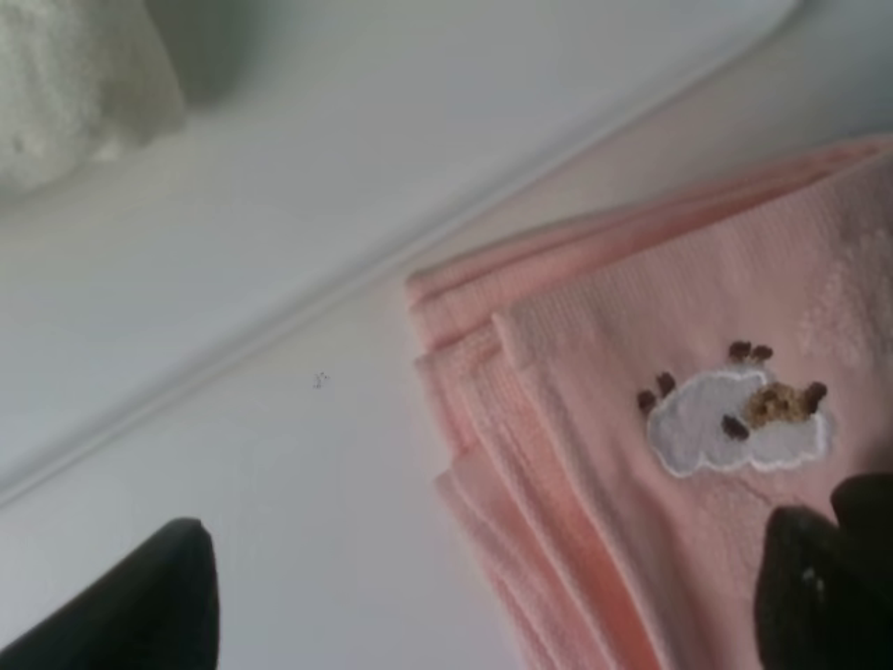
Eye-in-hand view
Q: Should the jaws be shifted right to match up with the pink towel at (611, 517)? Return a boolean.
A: true
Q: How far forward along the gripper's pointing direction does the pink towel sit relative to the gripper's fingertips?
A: 8.7 cm
